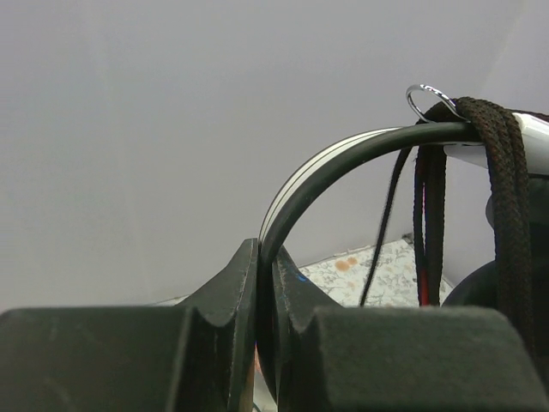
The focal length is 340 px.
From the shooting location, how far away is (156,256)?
0.749 m

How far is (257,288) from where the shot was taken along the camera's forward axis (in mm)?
120

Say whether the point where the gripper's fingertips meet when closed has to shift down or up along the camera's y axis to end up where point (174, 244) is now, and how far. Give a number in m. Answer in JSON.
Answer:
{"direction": "down", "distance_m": 0.060}

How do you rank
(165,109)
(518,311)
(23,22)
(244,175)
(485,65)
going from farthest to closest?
(485,65)
(244,175)
(165,109)
(23,22)
(518,311)

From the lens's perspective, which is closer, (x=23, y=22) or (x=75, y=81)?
(x=23, y=22)

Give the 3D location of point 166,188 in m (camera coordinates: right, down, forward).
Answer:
(-0.197, -0.040, 0.658)

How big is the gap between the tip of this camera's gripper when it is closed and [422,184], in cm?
7.9

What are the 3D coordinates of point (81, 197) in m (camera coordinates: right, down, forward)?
(-0.336, -0.020, 0.601)

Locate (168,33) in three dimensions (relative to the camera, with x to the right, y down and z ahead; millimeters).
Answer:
(-149, -264, 500)

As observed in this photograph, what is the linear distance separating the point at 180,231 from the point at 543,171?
67.3cm

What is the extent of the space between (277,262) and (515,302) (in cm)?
8.8

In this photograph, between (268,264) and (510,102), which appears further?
(510,102)

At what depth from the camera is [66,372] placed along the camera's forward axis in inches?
1.19

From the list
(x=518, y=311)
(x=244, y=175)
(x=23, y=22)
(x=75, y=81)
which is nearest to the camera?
(x=518, y=311)

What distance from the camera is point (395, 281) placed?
92.5 cm

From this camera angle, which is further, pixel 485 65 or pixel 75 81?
pixel 485 65

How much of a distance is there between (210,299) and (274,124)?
2.000 ft

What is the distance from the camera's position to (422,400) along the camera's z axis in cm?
2.9

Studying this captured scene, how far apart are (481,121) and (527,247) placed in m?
0.047

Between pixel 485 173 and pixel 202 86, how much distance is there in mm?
715

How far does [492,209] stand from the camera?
12.1cm

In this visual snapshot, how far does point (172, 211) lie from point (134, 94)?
24.8 cm

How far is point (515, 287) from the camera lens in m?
0.119

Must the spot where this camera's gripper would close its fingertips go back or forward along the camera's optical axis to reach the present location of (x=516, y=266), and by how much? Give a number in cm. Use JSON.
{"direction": "back", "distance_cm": 3.2}

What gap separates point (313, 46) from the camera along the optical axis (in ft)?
1.955

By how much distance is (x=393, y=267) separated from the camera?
96.7 cm

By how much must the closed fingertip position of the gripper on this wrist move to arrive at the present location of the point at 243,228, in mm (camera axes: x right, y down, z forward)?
(-57, 29, 649)
